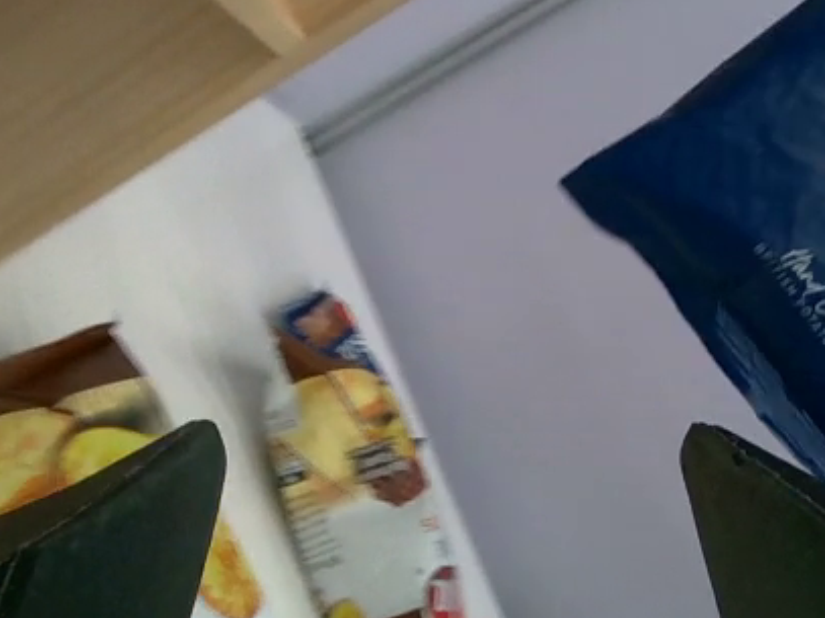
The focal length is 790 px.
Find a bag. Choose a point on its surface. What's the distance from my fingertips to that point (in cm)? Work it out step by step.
Where the fingertips would meet: pixel (457, 446), depth ≈ 14.9 cm
Bag: pixel (357, 499), depth ≈ 54.5 cm
Ahead = object depth − fingertip depth = 54.5 − 14.9 = 39.6 cm
Right of the fingertips ≈ -7.3 cm
Down from the fingertips ≈ 8.8 cm
Distance = √(ahead² + right² + down²) = √(39.6² + (-7.3)² + 8.8²) = 41.2 cm
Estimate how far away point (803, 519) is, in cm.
10.1
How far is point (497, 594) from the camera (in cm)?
93.6
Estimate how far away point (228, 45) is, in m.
0.346
